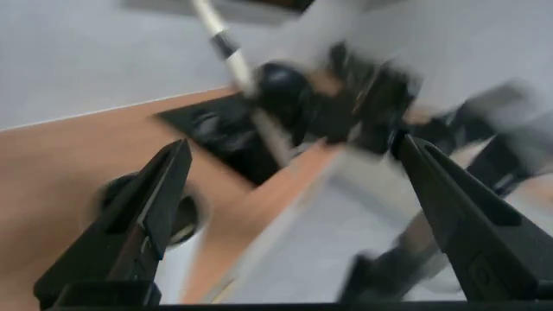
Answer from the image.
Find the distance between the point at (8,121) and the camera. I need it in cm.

64.1 cm

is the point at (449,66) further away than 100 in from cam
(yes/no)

no

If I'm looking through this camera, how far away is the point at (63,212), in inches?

20.6 in

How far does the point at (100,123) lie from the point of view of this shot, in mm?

806 mm

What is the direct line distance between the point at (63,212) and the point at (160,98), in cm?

61.8 cm

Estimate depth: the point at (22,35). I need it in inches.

22.9 in

